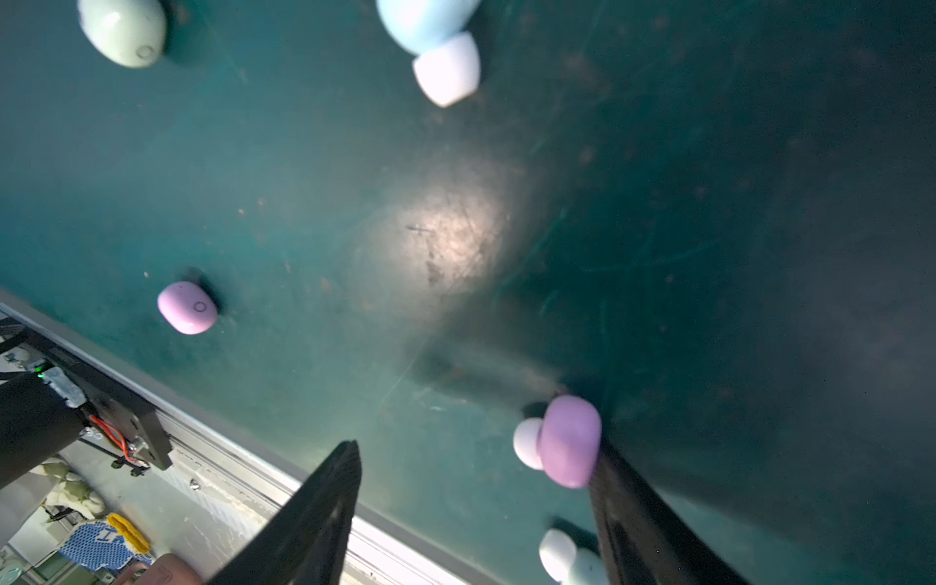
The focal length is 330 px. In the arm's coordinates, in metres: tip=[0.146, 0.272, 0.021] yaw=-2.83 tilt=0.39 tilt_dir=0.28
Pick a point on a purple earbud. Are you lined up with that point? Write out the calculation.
Purple earbud: pixel (186, 307)
Spot straight below the gripper: (499, 428)
Gap right in the image ≈ -0.128 m
Gap up in the image ≈ 0.018 m
Image right, in the arm's axes = (cos(yaw), sin(yaw)) = (cos(-2.83), sin(-2.83)) = (-0.952, -0.307)
Image up, in the arm's axes = (-sin(yaw), cos(yaw)) = (0.307, -0.952)
Move = gap right * image right + gap up * image up = -0.128 * (-0.952, -0.307) + 0.018 * (0.307, -0.952) = (0.127, 0.022) m
Target = tip + move = (0.146, 0.272) + (0.127, 0.022) = (0.273, 0.294) m
Length of the move = sqrt(0.127^2 + 0.022^2) = 0.129 m
Lined up (within 0.02 m)? 0.129 >= 0.02, so no
